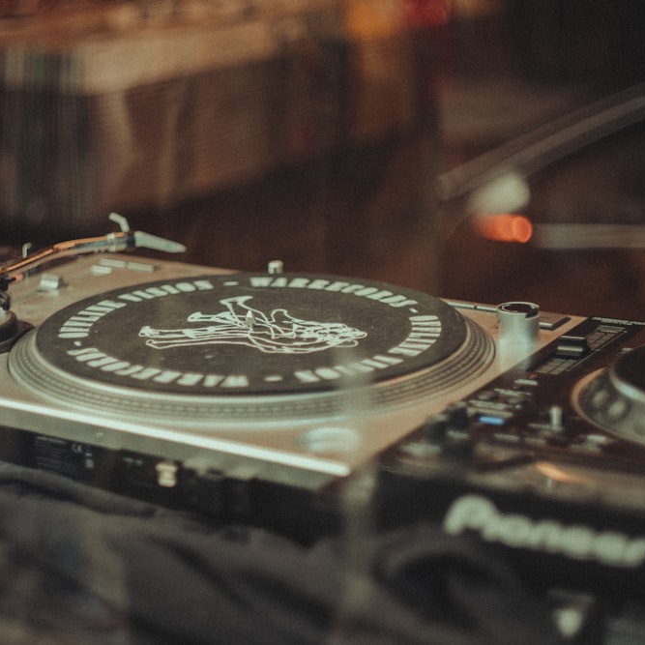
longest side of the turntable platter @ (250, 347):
32.7 cm
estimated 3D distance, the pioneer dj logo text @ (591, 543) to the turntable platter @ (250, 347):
32.1 cm
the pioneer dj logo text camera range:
89.7 cm
